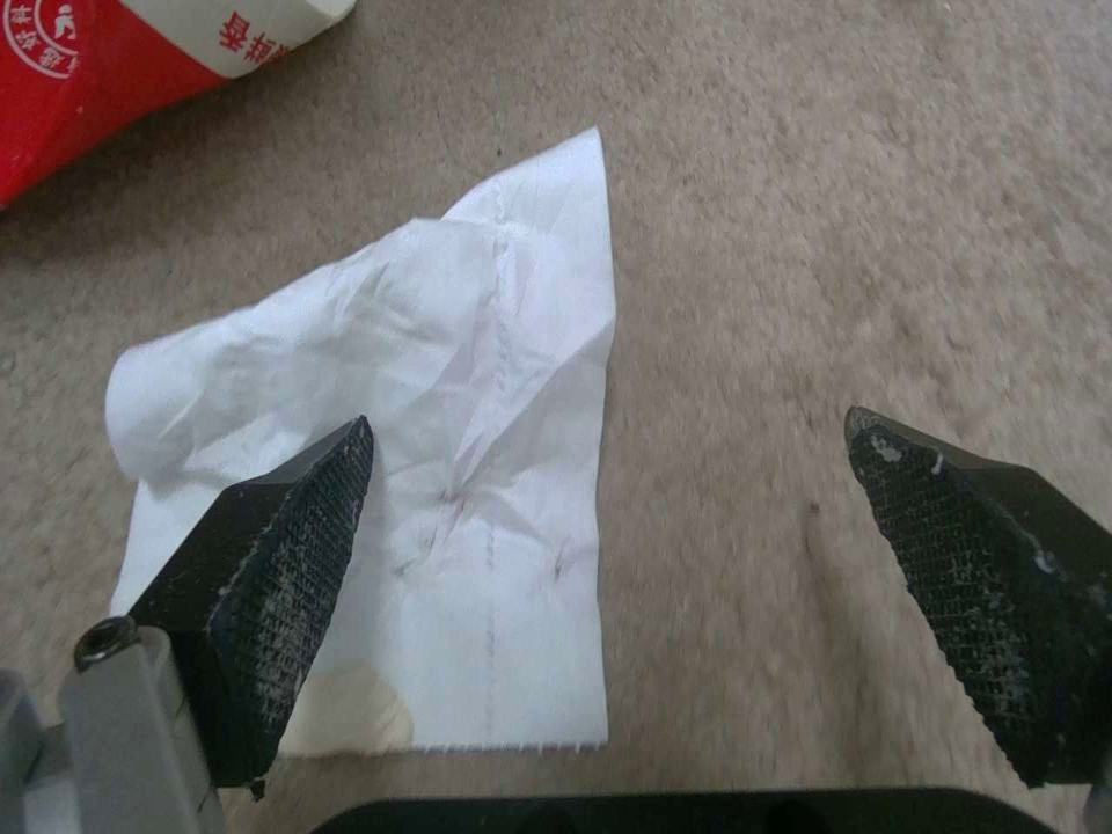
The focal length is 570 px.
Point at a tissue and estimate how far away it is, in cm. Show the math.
Location: (462, 462)
Edges: (113, 453), (600, 438)
Apparent size = √((600 − 113)² + (453 − 438)²) = 487 px
True size ≈ 11.0 cm
Distance from the camera = focal length × true size / apparent size = 570 × 11.0 / 487 = 12.9 cm
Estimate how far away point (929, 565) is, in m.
0.097
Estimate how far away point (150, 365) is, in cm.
12.5
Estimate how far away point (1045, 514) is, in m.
0.080
